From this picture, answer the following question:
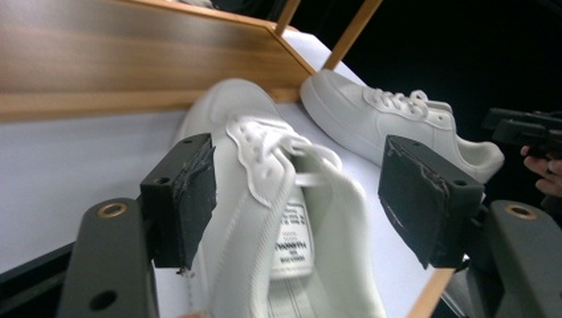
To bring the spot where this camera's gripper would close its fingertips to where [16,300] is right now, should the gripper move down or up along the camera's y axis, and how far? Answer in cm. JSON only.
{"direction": "down", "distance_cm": 2.0}

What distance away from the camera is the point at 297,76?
47.8 cm

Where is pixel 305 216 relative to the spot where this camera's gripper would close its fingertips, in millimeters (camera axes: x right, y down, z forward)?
(7, 31, 80)

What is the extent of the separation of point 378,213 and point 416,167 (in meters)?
0.27

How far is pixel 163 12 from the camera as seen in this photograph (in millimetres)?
405

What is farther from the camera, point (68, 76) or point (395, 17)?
point (395, 17)

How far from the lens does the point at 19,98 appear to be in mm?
208

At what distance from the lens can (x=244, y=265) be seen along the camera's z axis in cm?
12.8

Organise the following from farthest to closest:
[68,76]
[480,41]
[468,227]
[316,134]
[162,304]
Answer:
[480,41], [316,134], [68,76], [162,304], [468,227]

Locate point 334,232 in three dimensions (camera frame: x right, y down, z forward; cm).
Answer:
(3.3, 4.5, 17.6)

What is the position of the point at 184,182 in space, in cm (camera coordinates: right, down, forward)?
(-2.6, 0.6, 7.8)

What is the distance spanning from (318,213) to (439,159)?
0.382 ft

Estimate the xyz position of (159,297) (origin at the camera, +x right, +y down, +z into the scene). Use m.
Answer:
(-0.073, 0.083, 0.172)

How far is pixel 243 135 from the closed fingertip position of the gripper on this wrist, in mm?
88

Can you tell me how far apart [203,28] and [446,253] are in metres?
0.45

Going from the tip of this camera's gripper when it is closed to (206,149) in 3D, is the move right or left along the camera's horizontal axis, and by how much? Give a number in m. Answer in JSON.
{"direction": "left", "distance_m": 0.035}

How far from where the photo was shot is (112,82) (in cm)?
26.8

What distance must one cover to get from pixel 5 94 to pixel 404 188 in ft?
0.89

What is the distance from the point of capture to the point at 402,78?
1.18 metres

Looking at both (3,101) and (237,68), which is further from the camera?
(237,68)

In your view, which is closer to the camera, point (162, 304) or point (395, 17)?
point (162, 304)

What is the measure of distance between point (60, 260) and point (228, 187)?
0.336 feet

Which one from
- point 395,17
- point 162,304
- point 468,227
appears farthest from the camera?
point 395,17

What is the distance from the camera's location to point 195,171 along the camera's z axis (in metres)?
0.09

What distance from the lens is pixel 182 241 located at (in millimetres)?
77

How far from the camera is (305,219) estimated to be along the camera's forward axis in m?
0.19

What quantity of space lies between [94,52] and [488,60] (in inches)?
45.73
